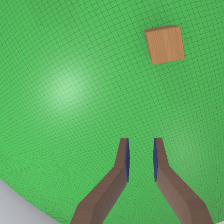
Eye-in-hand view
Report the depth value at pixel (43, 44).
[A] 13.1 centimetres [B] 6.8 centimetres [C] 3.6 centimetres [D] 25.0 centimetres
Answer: D
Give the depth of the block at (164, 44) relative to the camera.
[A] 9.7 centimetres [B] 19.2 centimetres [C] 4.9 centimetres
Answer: B
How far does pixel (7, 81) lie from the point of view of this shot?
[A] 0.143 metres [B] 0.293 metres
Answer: B
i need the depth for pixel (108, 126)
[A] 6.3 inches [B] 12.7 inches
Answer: B
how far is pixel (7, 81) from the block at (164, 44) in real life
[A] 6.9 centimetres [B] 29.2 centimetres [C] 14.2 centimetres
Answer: B
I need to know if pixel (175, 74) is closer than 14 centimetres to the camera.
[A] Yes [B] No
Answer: B
